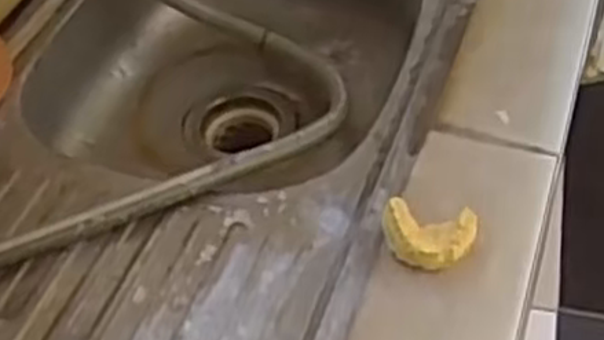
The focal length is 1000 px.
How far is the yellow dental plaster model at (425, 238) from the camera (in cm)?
69.9
